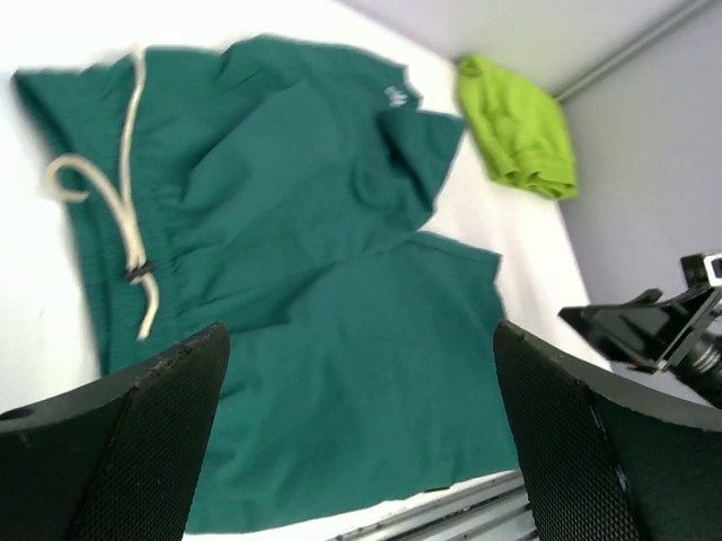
what's the forward distance to the white drawstring from the fingertips along the gripper's pointing direction
(Unit: centimeters) Answer in JSON.
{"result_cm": 18.0}
Along the viewing direction, how far away is the teal fabric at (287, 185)? (Unit: centimeters) Answer in JSON.
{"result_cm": 43.7}
How far is the white drawstring laterally from where the fingertips are? (Unit: centimeters) Answer in JSON. Positive means right.
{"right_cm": -19.1}
Is it a move to the right to line the TCP up with the teal fabric? Answer in JSON.
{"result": false}
